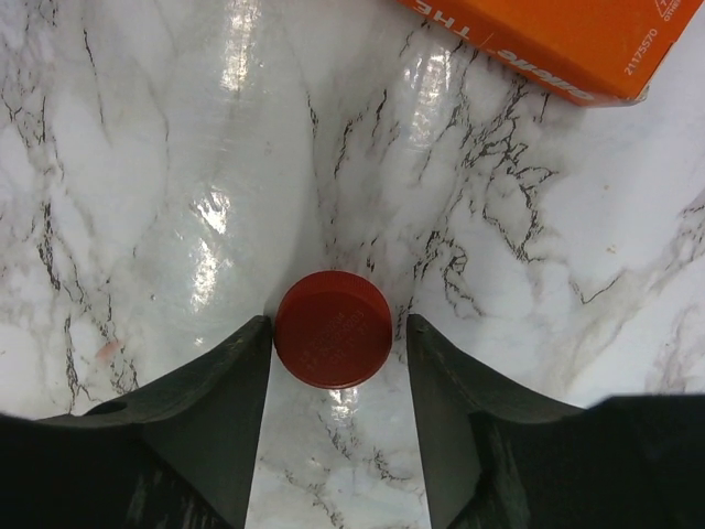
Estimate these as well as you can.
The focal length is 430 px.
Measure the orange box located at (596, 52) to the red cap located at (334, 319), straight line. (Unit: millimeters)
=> roughly 100 millimeters
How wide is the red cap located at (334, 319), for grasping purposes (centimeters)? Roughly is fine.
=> roughly 4 centimeters
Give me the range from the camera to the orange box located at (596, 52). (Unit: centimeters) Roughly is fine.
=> roughly 10 centimeters
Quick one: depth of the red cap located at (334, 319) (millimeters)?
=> roughly 139 millimeters
